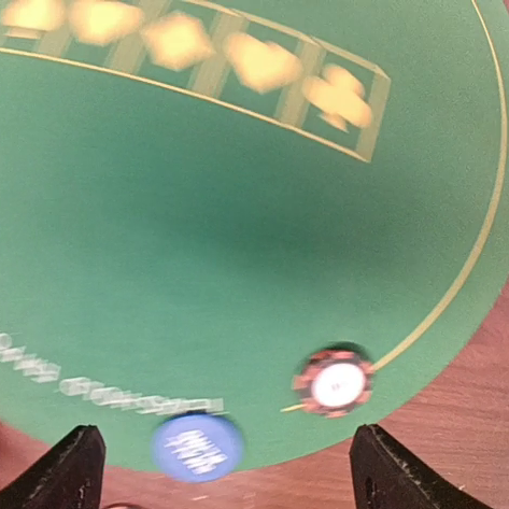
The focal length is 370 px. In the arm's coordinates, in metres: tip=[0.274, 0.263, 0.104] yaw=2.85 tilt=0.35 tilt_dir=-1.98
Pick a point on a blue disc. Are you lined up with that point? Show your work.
Blue disc: at (198, 447)
Going straight down, the gripper lands at: (219, 351)
Error right in the picture ≈ -0.013 m
Error up in the picture ≈ -0.057 m
Picture right, in the arm's axes = (cos(yaw), sin(yaw)) = (cos(2.85), sin(2.85)) = (-0.958, 0.287)
Picture up, in the arm's axes = (-sin(yaw), cos(yaw)) = (-0.287, -0.958)
Move = error right * picture right + error up * picture up = -0.013 * (-0.958, 0.287) + (-0.057) * (-0.287, -0.958) = (0.029, 0.051) m
Goal = tip + move = (0.274, 0.263) + (0.029, 0.051) = (0.303, 0.314) m
Distance to move = sqrt(0.029^2 + 0.051^2) = 0.059 m
Lined up (within 0.02 m)? 0.059 >= 0.02, so no
